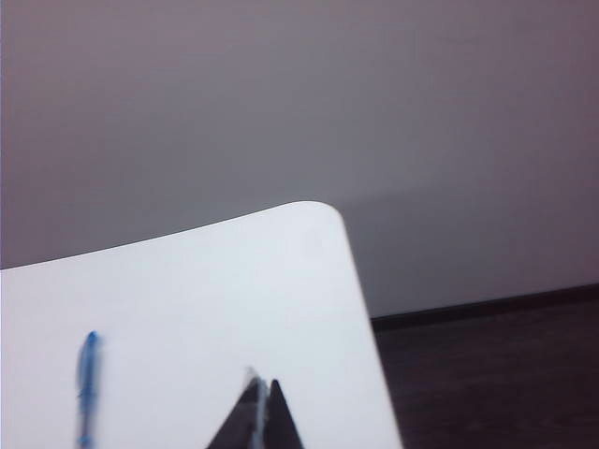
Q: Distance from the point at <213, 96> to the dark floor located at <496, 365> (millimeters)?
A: The distance is about 981 mm.
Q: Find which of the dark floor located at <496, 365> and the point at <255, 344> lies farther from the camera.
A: The dark floor located at <496, 365> is the farther one.
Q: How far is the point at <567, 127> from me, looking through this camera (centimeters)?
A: Approximately 82.1 cm.
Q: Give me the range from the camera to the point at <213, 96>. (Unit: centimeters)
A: Looks like 72.7 cm.
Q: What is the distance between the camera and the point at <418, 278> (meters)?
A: 1.041 m from the camera.
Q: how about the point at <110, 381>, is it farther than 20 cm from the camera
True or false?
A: True.
